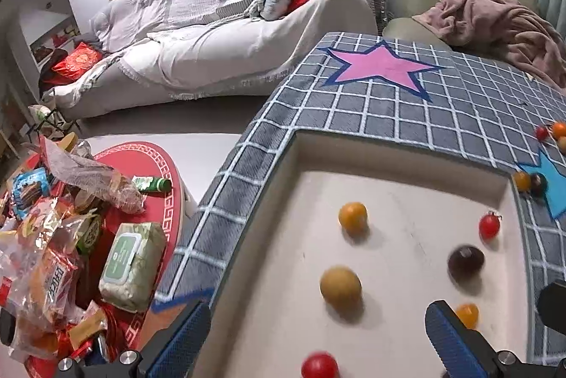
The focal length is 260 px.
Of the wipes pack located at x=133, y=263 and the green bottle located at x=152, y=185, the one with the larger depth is the green bottle.
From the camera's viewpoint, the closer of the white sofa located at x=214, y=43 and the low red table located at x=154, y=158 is the low red table.
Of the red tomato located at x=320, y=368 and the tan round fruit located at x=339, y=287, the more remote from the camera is the tan round fruit.
